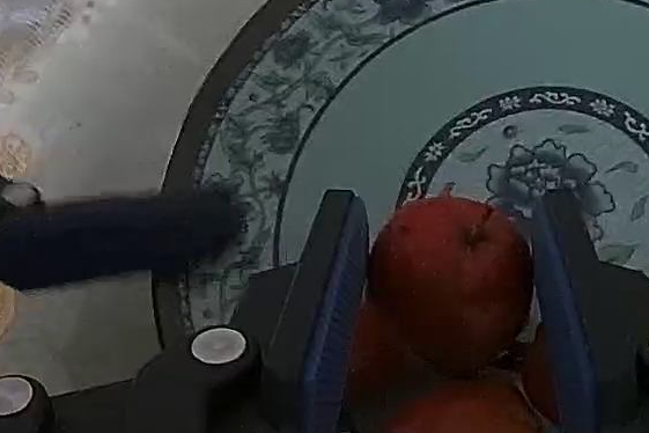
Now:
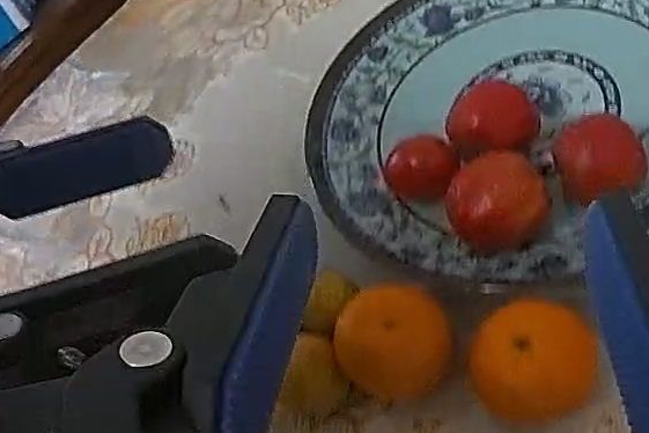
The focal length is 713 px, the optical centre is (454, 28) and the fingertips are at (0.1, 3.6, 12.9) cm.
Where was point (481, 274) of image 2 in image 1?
out of view
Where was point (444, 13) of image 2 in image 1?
out of view
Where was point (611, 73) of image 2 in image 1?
out of view
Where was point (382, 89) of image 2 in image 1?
[292, 121]
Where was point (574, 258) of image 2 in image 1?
out of view
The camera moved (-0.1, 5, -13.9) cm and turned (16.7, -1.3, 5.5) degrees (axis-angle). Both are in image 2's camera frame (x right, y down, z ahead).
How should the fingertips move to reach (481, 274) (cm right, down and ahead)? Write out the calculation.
Match in image 1: out of view, so can't triangulate
Estimated depth ≈ 21.3 cm
Right of the camera ≈ 0.8 cm
Down from the camera ≈ 7.7 cm
Offset = (right, down, depth) - fingertips = (0.8, 7.7, 21.3) - (0.1, 3.6, 12.9) = (0.7, 4.1, 8.4) cm
Between the fingers? no
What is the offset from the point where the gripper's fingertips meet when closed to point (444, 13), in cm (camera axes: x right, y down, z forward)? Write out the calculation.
Match in image 1: out of view, so can't triangulate
Estimated depth ≈ 32.6 cm
Right of the camera = (x - centre x) · depth / focal length = (444 - 454) · 32.6 / 713 = -0.5 cm
Down from the camera = (y - centre y) · depth / focal length = (13 - 28) · 32.6 / 713 = -0.7 cm
Offset = (right, down, depth) - fingertips = (-0.5, -0.7, 32.6) - (0.1, 3.6, 12.9) = (-0.6, -4.3, 19.7) cm
Between the fingers? no
